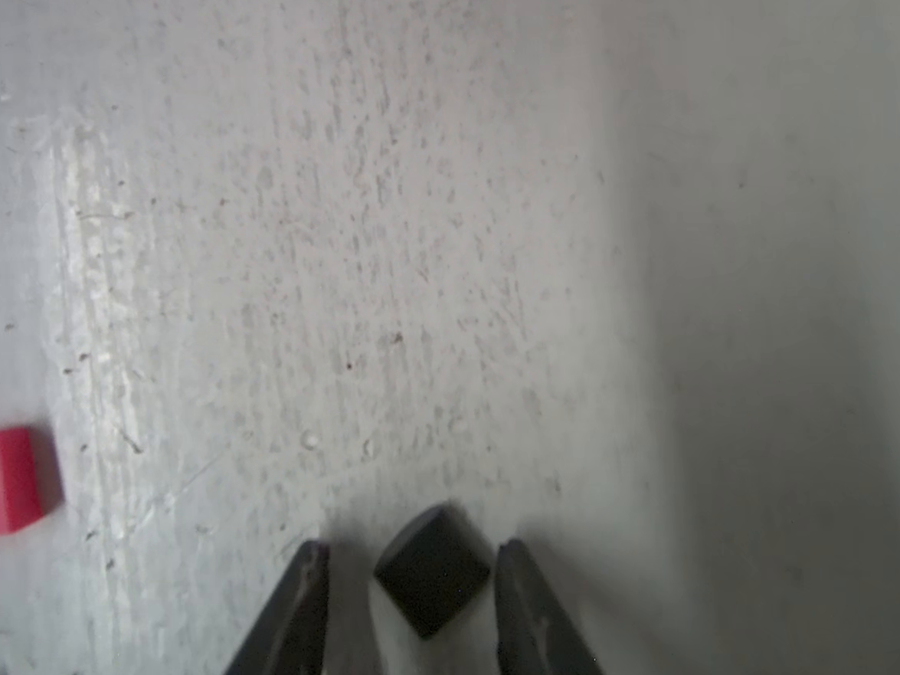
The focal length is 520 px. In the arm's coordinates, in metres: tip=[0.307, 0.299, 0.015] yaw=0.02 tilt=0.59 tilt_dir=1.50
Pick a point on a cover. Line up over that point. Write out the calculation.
Cover: pixel (433, 572)
Spot straight below the gripper: (415, 569)
Offset right in the image ≈ 0.004 m
Offset up in the image ≈ -0.001 m
Image right, in the arm's axes = (cos(yaw), sin(yaw)) = (cos(0.02), sin(0.02)) = (1.000, 0.020)
Image up, in the arm's axes = (-sin(yaw), cos(yaw)) = (-0.020, 1.000)
Move = offset right × image right + offset up × image up = 0.004 × (1.000, 0.020) + (-0.001) × (-0.020, 1.000) = (0.004, -0.001) m
New position = tip + move = (0.307, 0.299) + (0.004, -0.001) = (0.311, 0.298) m
Distance to move = √(0.004² + (-0.001)²) = 0.004 m
Lined up before the move (within 0.02 m)? 0.004 < 0.02, so yes
